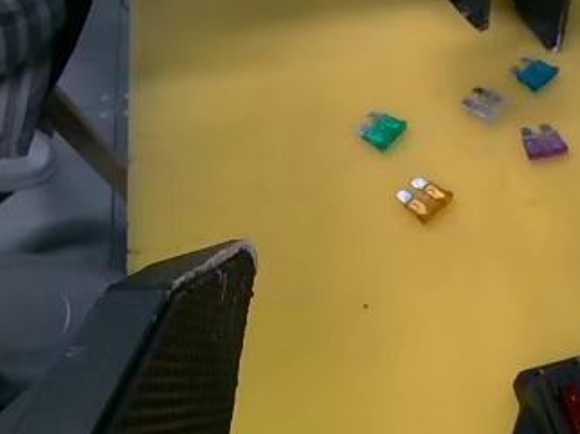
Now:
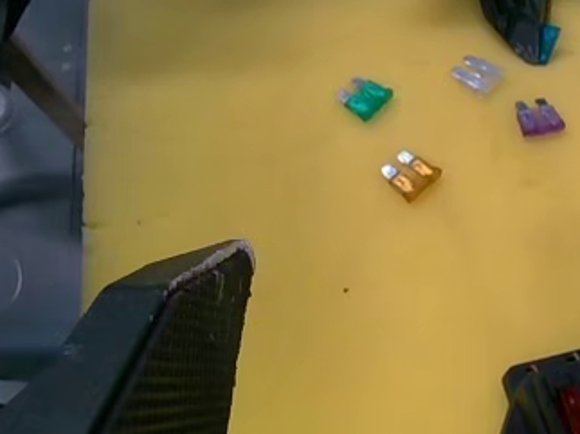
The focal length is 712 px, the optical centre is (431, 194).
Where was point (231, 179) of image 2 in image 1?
[259, 207]
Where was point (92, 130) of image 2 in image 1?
[134, 167]
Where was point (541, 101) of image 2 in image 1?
[545, 127]
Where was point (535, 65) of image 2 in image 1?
[540, 94]
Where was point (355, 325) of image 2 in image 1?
[375, 337]
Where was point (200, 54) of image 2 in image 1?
[230, 96]
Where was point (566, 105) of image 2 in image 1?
[569, 130]
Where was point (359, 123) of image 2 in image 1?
[376, 153]
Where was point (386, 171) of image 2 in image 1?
[401, 196]
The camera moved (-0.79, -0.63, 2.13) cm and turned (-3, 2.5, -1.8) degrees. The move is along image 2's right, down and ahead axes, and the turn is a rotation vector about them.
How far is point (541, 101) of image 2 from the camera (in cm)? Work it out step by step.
In image 1: (545, 127)
Lens distortion: small
With the camera's turn undone = (545, 127) rotated by (3, -2.5, 1.8) degrees = (517, 93)
Parallax in x = 517 - 541 = -24 px
Pixels from centre = 517 - 431 = 86 px
Depth = (focal length * move right - pixels from centre * move ahead) / parallax = (712 * (-0.79) - 86 * 2.13) / (-24) = (-562.48 - 183.18) / (-24) = -745.66 / (-24) = 31.1 cm
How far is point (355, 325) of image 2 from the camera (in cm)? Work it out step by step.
In image 1: (375, 337)
Lens distortion: small
With the camera's turn undone = (375, 337) rotated by (3, -2.5, 1.8) degrees = (340, 297)
Parallax in y = 297 - 325 = -28 px
Pixels from centre = 297 - 194 = 103 px
Depth = (focal length * move down - pixels from centre * move ahead) / parallax = (712 * (-0.63) - 103 * 2.13) / (-28) = (-448.56 - 219.39) / (-28) = -667.95 / (-28) = 23.9 cm
